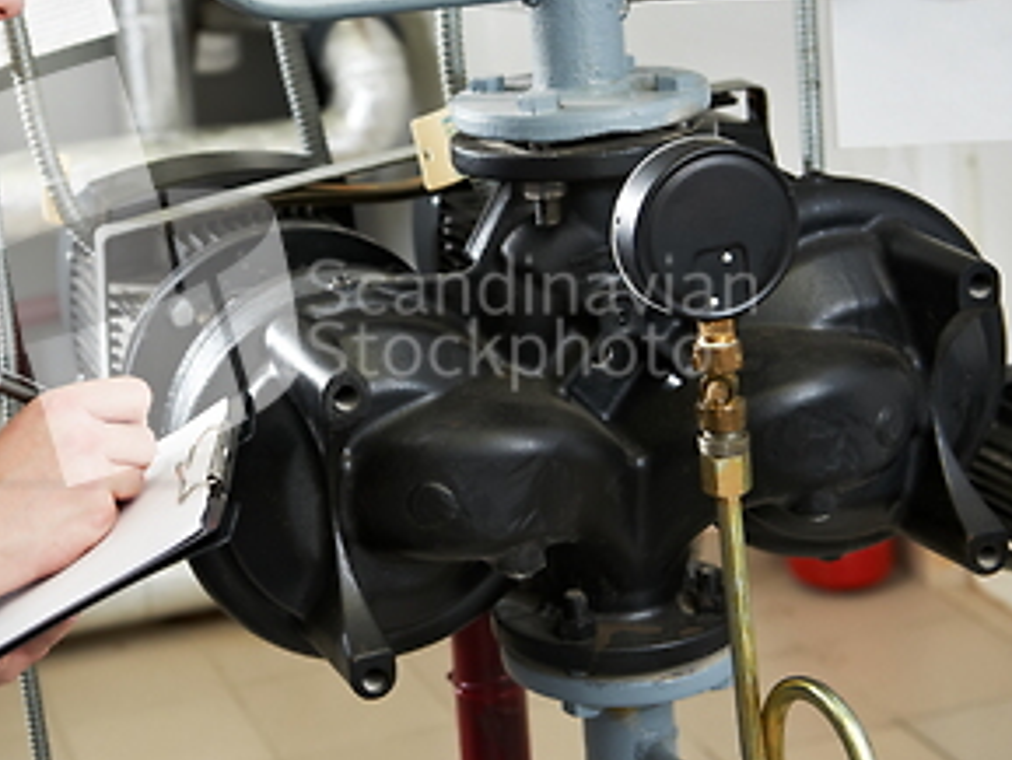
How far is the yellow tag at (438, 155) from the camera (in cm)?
94.7
